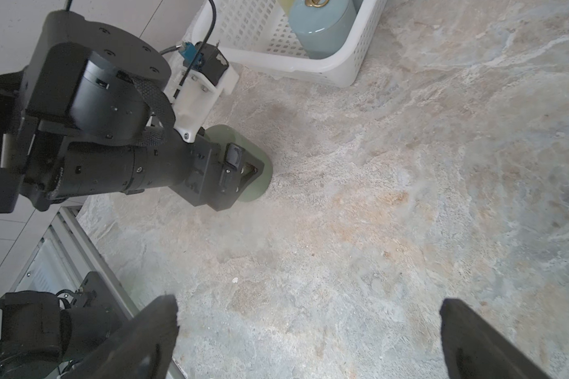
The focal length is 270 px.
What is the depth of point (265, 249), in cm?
37.2
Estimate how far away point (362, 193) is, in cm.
33.9
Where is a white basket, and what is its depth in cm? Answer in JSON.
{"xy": [260, 43], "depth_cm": 51.2}
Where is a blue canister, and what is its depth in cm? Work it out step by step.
Location: (323, 12)
Endpoints: (296, 35), (351, 0)
Span in pixels = sqrt((351 - 296)**2 + (35 - 0)**2) = 65 px
Actual span ~ 7.6 cm
Depth = focal length * actual span / span in pixels = 270 * 7.6 / 65 = 31.6 cm
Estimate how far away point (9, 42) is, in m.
0.479
